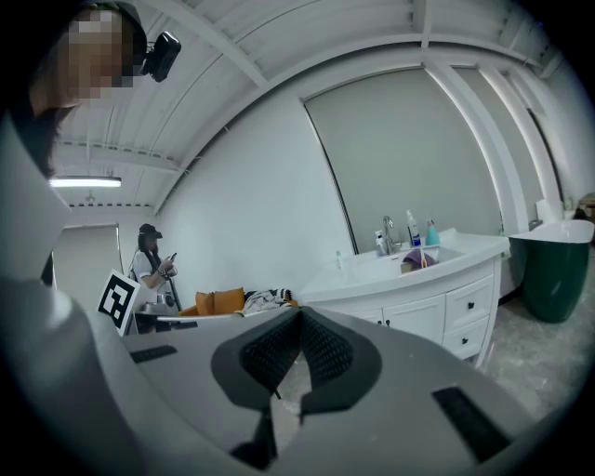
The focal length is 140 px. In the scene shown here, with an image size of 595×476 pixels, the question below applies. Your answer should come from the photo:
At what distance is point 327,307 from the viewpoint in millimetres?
622

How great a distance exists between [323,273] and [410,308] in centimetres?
58.0

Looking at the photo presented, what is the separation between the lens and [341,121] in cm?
111.3

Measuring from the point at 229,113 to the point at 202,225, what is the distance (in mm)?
1545

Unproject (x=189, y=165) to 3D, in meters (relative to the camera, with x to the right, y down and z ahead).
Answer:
(-1.941, -1.250, 1.944)

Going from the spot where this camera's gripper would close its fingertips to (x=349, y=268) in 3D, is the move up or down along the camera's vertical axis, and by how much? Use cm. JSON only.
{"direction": "down", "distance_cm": 16.3}

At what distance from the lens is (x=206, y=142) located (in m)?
1.553

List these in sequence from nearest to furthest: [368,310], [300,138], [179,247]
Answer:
[368,310] < [300,138] < [179,247]

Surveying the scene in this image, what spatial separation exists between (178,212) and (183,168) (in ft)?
2.797

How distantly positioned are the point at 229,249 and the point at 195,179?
136.5 cm

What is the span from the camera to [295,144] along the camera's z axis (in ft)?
3.725

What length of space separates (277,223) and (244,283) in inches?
31.87

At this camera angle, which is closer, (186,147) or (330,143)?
(330,143)

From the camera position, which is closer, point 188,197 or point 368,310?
point 368,310

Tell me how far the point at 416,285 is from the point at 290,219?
99.3 cm

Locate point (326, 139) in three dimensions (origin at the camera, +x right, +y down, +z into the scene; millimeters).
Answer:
(264, -938, 1189)

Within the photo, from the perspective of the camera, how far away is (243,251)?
4.822 feet

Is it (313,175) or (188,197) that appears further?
(188,197)

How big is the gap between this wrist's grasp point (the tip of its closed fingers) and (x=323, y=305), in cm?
60.2

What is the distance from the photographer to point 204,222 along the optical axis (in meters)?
1.771

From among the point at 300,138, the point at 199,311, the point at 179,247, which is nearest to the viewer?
the point at 300,138

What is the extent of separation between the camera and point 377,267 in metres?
0.828

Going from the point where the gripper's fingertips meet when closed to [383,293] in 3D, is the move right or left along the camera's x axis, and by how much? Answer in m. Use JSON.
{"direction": "right", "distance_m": 0.360}

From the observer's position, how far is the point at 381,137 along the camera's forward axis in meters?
0.991

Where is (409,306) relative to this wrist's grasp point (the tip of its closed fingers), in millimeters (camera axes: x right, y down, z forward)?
(478, 245, 367)

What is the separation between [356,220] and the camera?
45.37 inches

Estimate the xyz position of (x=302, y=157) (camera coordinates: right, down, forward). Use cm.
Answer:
(2.7, -68.4, 111.7)
